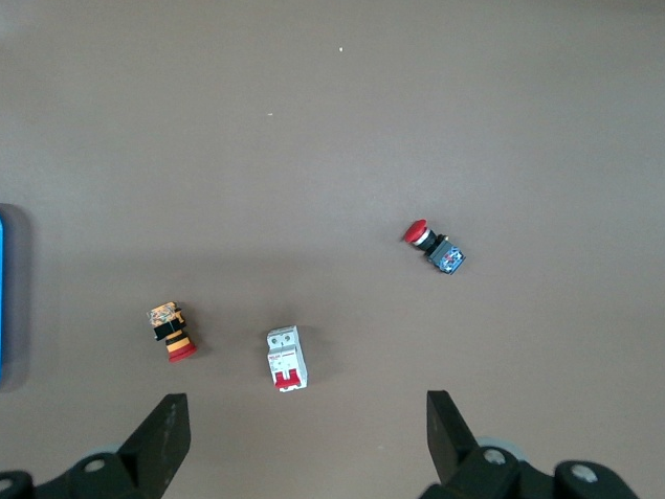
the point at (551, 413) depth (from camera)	579 mm
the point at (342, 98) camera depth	544 mm
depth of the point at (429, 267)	562 mm
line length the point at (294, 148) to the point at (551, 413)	527 mm
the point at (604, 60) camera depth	543 mm
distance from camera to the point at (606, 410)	580 mm
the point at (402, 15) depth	537 mm
